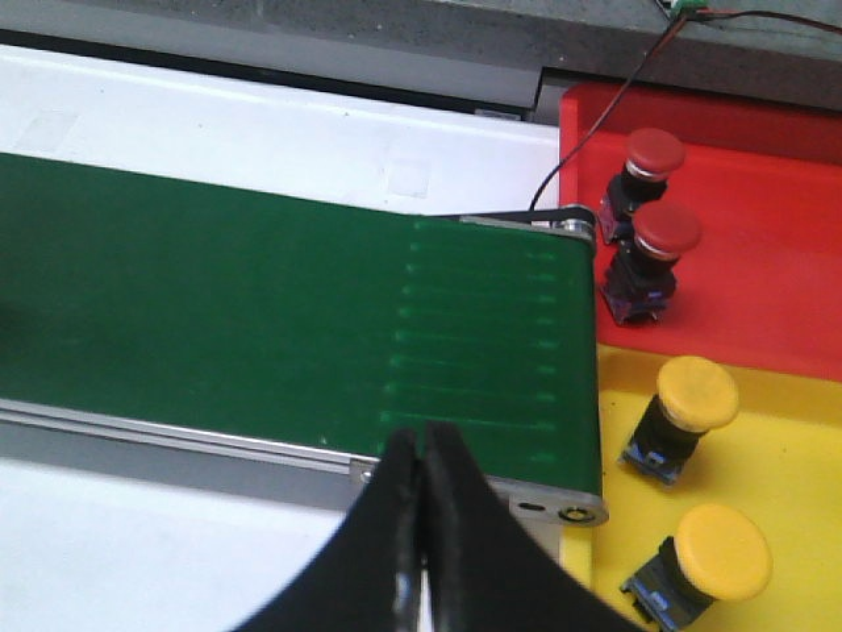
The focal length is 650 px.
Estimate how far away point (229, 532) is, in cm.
32.8
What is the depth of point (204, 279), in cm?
33.4
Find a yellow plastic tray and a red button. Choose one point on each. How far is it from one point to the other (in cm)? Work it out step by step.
Yellow plastic tray: pixel (772, 464), depth ≈ 36.1 cm
Red button: pixel (655, 152), depth ≈ 40.2 cm
Offset in the image plane ≈ 18.8 cm
Depth offset = 40.2 − 36.1 = 4.1 cm
Straight-line distance = √(offset in the image plane² + depth offset²) = √(18.8² + 4.1²) = 19.2 cm
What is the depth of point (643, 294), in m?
0.39
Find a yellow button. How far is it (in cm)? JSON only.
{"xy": [724, 552], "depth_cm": 25.5}
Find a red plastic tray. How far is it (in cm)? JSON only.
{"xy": [758, 296], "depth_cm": 43.5}
